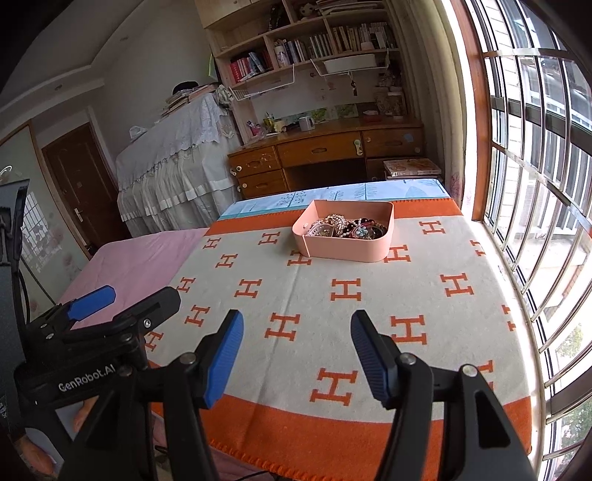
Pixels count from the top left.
Is the point at 315,119 in excess of 60 cm from the lens? Yes or no?
Yes.
How far off is the jewelry tray at 343,252 from whoever took this picture? Use a full sentence.
The image puts the jewelry tray at 343,252 at a depth of 37.3 cm.
What is the distance between the camera and the point at 143,98? Use a full sentence.
The distance from the camera to the point at 143,98 is 138.9 cm.
what is distance of the point at 248,194 to the camera
Use a full sentence.
By my estimate, the point at 248,194 is 148.1 cm from the camera.
Give me the depth of the point at 238,100. Use a full sentence.
Seen from the camera, the point at 238,100 lies at a depth of 126.0 cm.
What depth does the camera see the point at 128,359 at? Use a full sentence.
The point at 128,359 sits 7.8 cm from the camera.
The point at 323,61 — depth? Use a full sentence.
The scene depth at the point at 323,61 is 98.0 cm.
